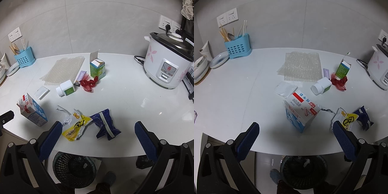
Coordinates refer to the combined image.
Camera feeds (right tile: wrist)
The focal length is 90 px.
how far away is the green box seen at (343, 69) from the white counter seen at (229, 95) Around 48.6 centimeters.
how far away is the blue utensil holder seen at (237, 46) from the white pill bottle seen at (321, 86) Around 50.7 centimeters.
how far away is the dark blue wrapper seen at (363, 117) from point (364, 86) Around 21.8 centimeters.
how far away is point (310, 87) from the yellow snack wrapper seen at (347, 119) Around 17.6 centimeters.
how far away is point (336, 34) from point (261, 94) Around 52.9 centimeters.
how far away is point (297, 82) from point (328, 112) Around 16.0 centimeters.
